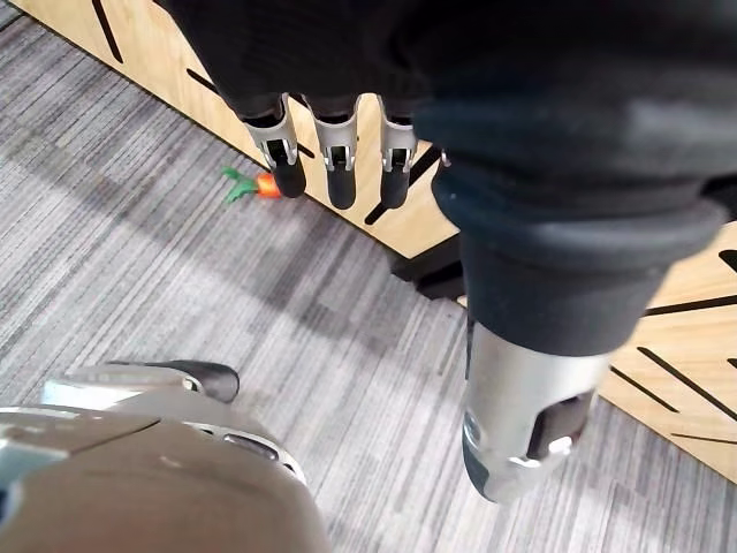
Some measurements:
Please report the distance between the lens and the spot at (475, 174).
a. 6.3 centimetres b. 1.6 centimetres c. 0.8 centimetres d. 3.2 centimetres
a. 6.3 centimetres
Give me the direct distance from the spot at (341, 133) to the stray carrot at (266, 188).
a. 17.4 centimetres b. 55.3 centimetres c. 31.0 centimetres
b. 55.3 centimetres
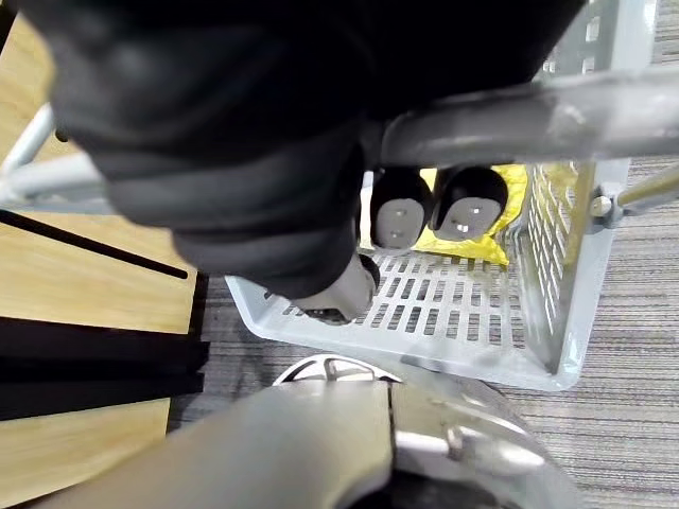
Please report the distance between the lens and the spot at (152, 41).
a. 4.0 centimetres b. 2.7 centimetres
a. 4.0 centimetres
Give me the direct distance from the spot at (500, 110) to the spot at (157, 269).
a. 34.2 centimetres b. 49.5 centimetres c. 103.5 centimetres d. 71.6 centimetres
d. 71.6 centimetres
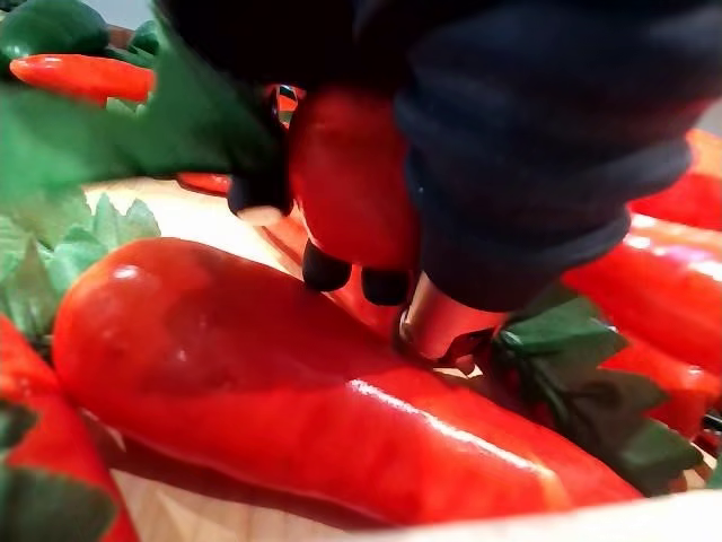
Please report the distance between the lens and the spot at (213, 111).
a. 5.1 centimetres b. 8.2 centimetres
b. 8.2 centimetres
Give me the direct distance from the carrot at (351, 181) to the spot at (213, 111).
a. 3.7 centimetres b. 2.3 centimetres
a. 3.7 centimetres
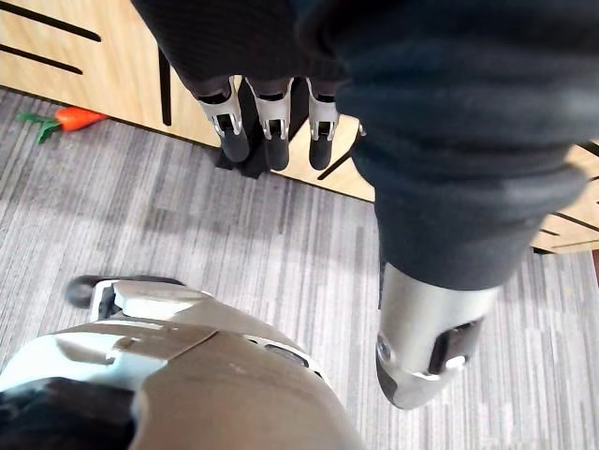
Please report the distance between the lens and the stray carrot at (75, 117).
a. 59.2 centimetres b. 32.2 centimetres
a. 59.2 centimetres
Give me the direct distance from the spot at (49, 59) to the spot at (48, 427).
a. 101.3 centimetres b. 36.3 centimetres c. 60.7 centimetres
c. 60.7 centimetres
